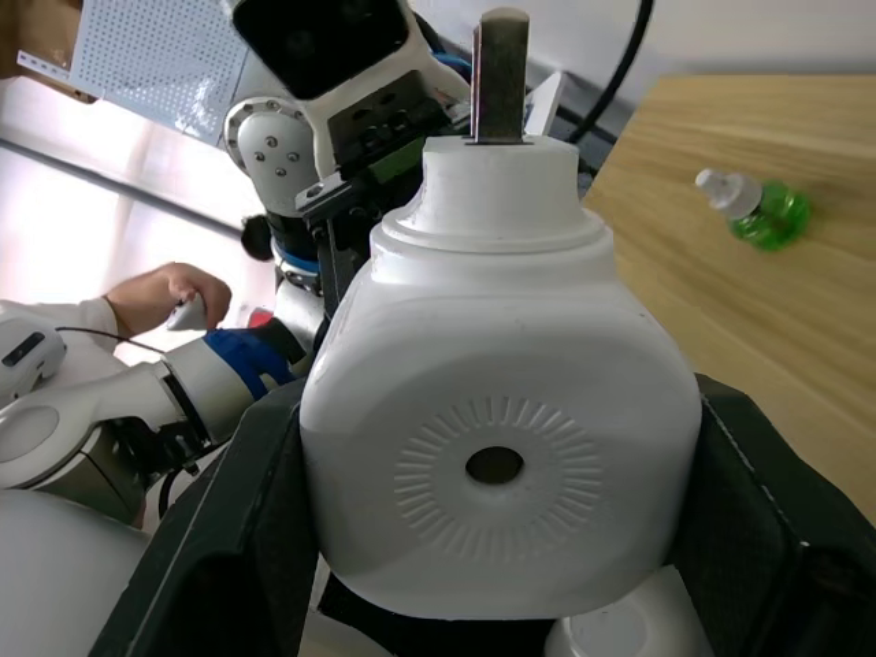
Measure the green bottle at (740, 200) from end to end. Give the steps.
True size ≈ 8.0 cm
Edge pixels: (697, 179), (803, 232)
Size in the image = sqrt((803 - 697)^2 + (232 - 179)^2) = 119 px
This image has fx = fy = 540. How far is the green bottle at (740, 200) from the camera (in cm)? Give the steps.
Distance from the camera = focal length * true size / size in the image = 540 * 8.0 / 119 = 36.3 cm
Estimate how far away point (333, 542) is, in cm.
8.1
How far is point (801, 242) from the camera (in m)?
0.359
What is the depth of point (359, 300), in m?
0.078
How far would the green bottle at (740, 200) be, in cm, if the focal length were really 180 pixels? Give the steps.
Distance from the camera = focal length * true size / size in the image = 180 * 8.0 / 119 = 12.1 cm
